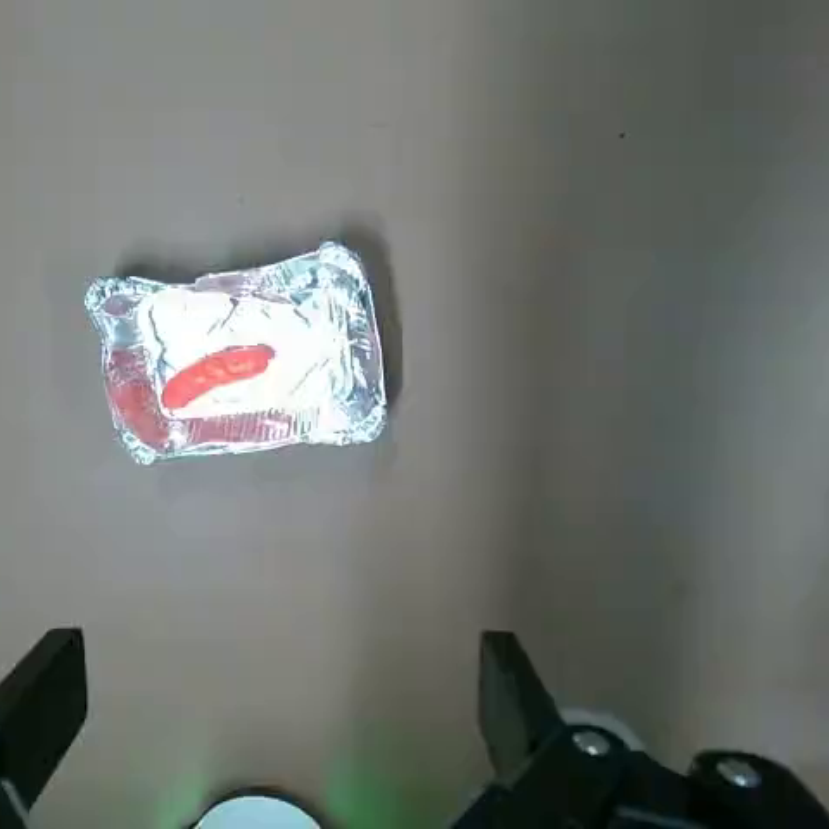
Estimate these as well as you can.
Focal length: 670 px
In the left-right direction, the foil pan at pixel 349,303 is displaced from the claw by 2.3 cm right.
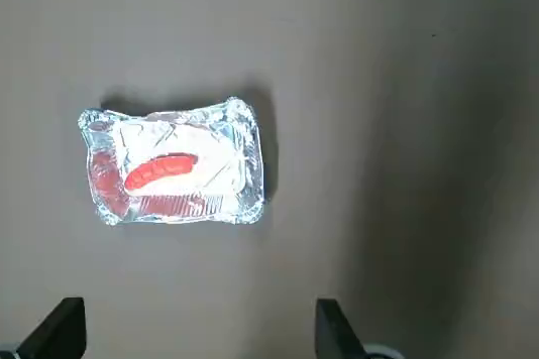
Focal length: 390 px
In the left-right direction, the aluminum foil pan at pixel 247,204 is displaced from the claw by 3.3 cm right.
